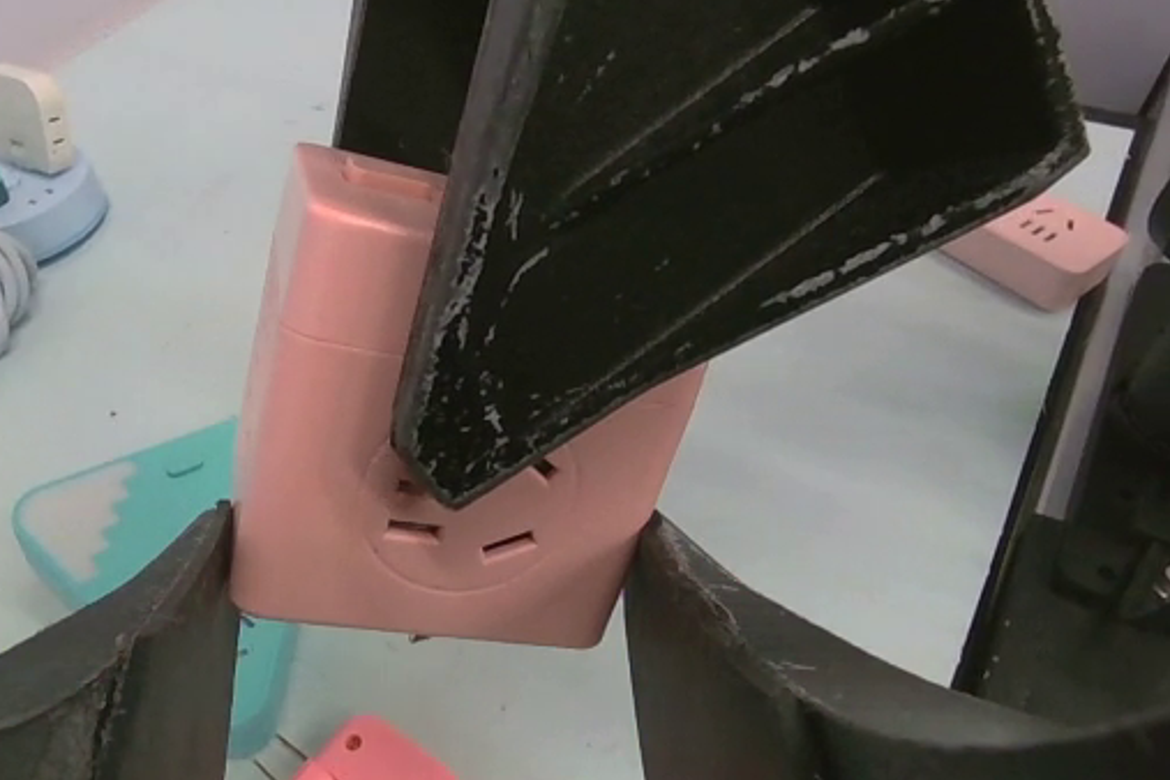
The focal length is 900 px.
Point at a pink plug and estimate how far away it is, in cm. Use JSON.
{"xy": [1048, 250], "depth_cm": 41.9}
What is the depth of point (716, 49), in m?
0.09
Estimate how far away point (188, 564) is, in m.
0.12
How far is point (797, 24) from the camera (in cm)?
9.4
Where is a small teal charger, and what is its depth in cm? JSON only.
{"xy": [93, 527], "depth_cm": 35.0}
